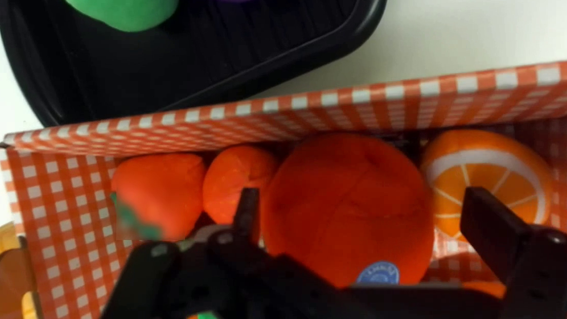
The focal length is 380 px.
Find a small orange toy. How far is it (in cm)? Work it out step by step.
Pixel: (235, 181)
Edge pixels: (204, 210), (261, 148)
Size in pixels = √((261 - 204)² + (210 - 148)²) = 84 px
True size ≈ 4.5 cm
Distance = focal length · true size / size in pixels = 380 · 4.5 / 84 = 20.4 cm
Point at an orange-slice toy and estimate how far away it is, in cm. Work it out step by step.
Pixel: (490, 171)
Edge pixels: (432, 191), (548, 165)
Size in pixels = √((548 - 432)² + (191 - 165)²) = 119 px
True size ≈ 5.2 cm
Distance = focal length · true size / size in pixels = 380 · 5.2 / 119 = 16.6 cm
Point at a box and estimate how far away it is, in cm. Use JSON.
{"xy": [316, 104], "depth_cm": 11.8}
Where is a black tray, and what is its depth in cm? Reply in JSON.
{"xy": [203, 63], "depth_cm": 24.6}
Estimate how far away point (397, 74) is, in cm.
21.2
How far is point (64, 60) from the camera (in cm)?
27.3
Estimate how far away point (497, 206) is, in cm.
13.6
